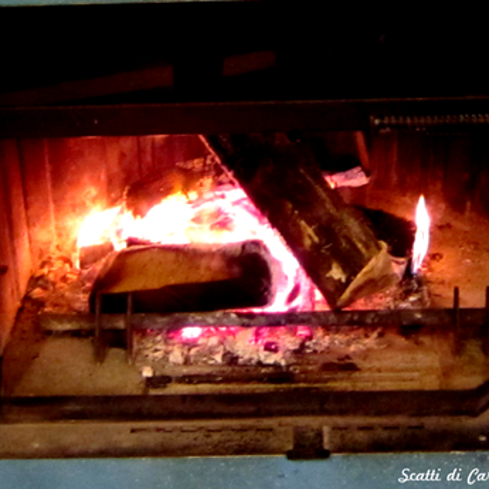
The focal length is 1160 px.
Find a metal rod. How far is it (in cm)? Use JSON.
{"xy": [282, 321], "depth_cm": 127.6}
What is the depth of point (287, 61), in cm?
125.8
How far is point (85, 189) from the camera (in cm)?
149.7
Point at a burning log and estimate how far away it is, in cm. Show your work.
Location: (308, 214)
Opposite edges: (235, 135), (374, 291)
Apparent size = √((374 − 235)² + (291 − 135)²) = 209 px
True size ≈ 23.8 cm
Depth = focal length × true size / apparent size = 1160 × 23.8 / 209 = 132.1 cm
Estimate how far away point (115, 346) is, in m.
1.324
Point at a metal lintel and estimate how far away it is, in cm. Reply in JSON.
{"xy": [199, 116], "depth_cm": 111.3}
